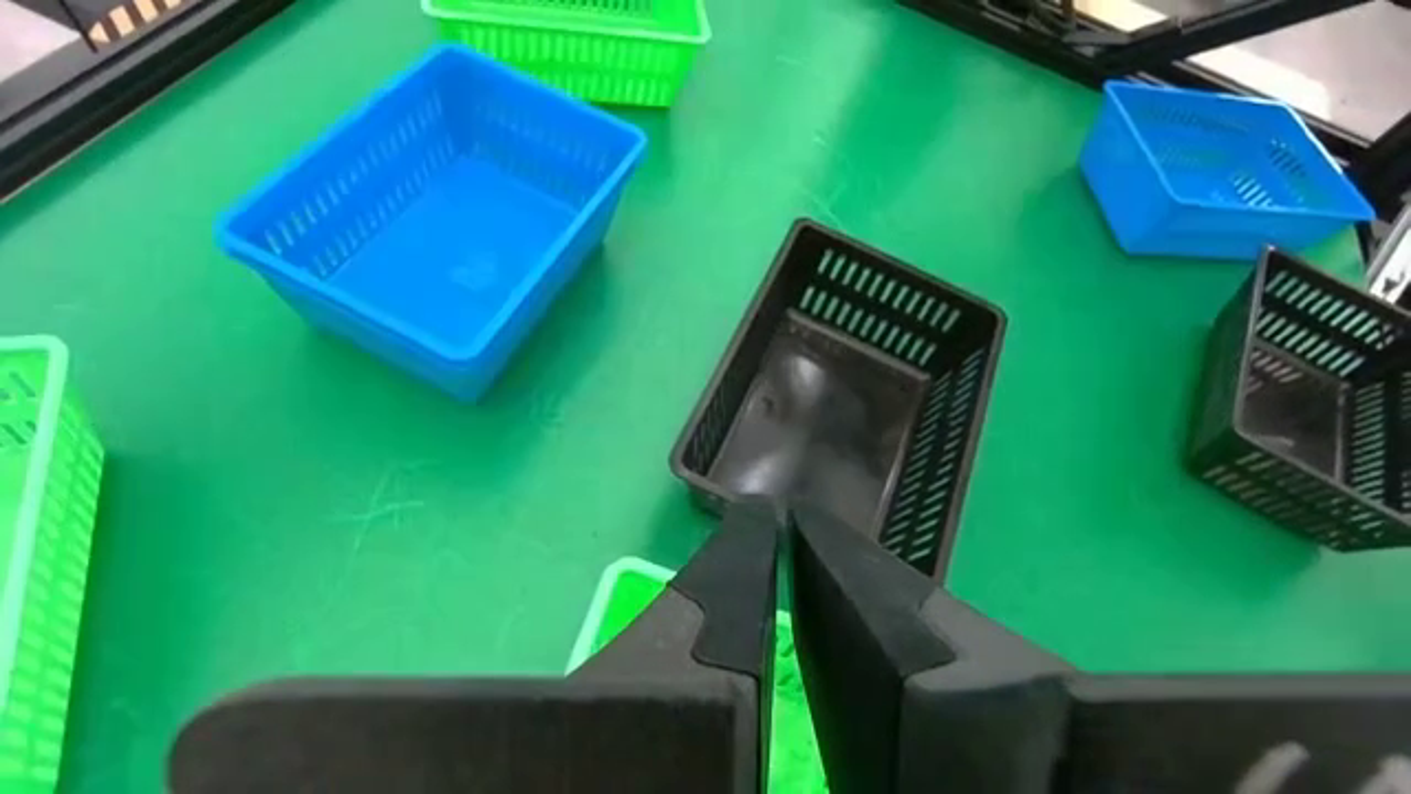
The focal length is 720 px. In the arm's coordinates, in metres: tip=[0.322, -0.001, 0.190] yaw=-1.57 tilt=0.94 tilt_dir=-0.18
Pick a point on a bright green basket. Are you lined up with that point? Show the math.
Bright green basket: at (605, 47)
Going straight down, the gripper lands at: (620, 723)
Gap right in the picture ~ -0.039 m
Gap up in the picture ~ 0.337 m
Picture right, in the arm's axes = (cos(yaw), sin(yaw)) = (cos(-1.57), sin(-1.57)) = (0.001, -1.000)
Picture up, in the arm's axes = (-sin(yaw), cos(yaw)) = (1.000, 0.001)
Move = gap right * picture right + gap up * picture up = -0.039 * (0.001, -1.000) + 0.337 * (1.000, 0.001) = (0.337, 0.039) m
New position = tip + move = (0.322, -0.001) + (0.337, 0.039) = (0.659, 0.038) m
Length of the move = sqrt(0.337**2 + 0.039**2) = 0.339 m
Lined up (within 0.02 m)? 0.339 >= 0.02, so no
